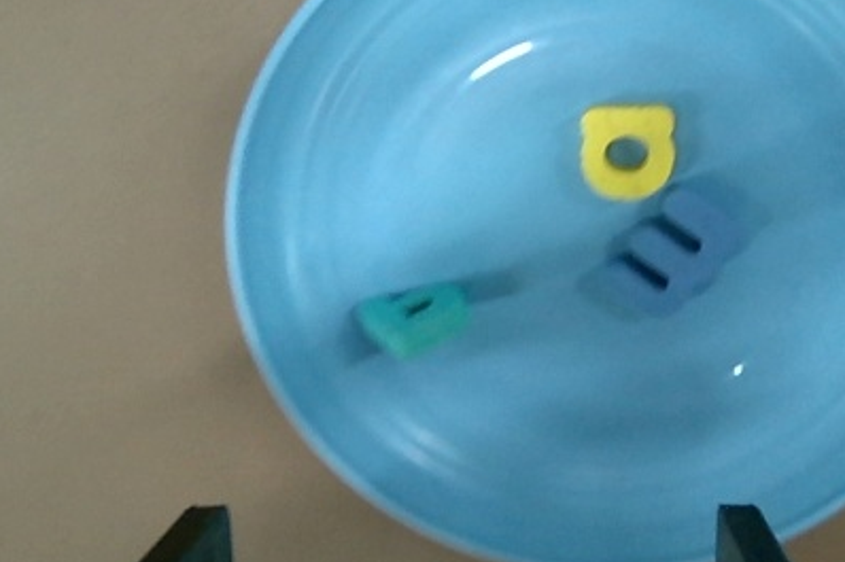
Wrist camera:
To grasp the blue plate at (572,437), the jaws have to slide right.
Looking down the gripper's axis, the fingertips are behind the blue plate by 8 centimeters.
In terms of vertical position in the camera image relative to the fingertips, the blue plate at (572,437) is further up.
